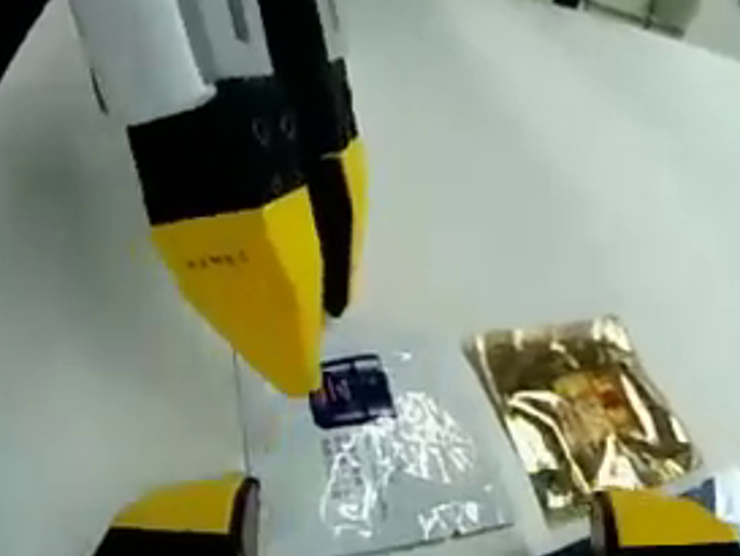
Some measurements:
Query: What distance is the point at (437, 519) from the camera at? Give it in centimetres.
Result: around 13.4 cm
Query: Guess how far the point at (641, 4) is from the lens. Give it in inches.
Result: around 113.4 in
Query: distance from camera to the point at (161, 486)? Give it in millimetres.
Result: around 125 mm
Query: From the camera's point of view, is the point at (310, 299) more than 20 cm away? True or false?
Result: false
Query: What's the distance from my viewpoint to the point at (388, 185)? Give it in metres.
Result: around 0.221 m
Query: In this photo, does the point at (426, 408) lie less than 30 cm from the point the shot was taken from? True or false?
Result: true
